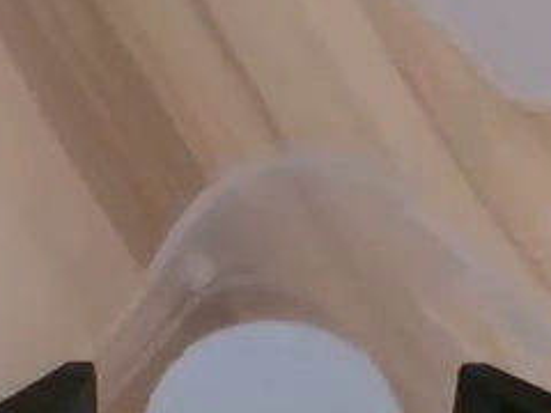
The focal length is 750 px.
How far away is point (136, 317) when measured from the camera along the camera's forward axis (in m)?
0.19

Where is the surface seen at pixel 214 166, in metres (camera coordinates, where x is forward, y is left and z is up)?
(0.198, 0.016, 0.010)

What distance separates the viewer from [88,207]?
19.1 cm

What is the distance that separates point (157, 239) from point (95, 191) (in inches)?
0.80

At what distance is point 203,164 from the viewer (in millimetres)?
197

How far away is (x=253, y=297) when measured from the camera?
0.19m

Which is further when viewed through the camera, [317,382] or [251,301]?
[251,301]

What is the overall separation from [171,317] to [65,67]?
0.235 ft

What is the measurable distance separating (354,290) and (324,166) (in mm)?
34

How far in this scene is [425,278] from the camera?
20.2cm

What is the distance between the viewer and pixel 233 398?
0.386ft

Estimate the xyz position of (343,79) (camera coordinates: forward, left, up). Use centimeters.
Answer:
(20.7, -1.8, 3.4)

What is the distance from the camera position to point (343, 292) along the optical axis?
0.648ft

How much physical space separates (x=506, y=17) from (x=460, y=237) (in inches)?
2.49

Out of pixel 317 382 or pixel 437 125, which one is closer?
pixel 317 382

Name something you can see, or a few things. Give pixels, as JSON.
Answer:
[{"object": "clear bin", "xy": [405, 283]}]

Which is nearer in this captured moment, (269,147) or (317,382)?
(317,382)

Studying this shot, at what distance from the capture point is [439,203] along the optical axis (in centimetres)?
20.6
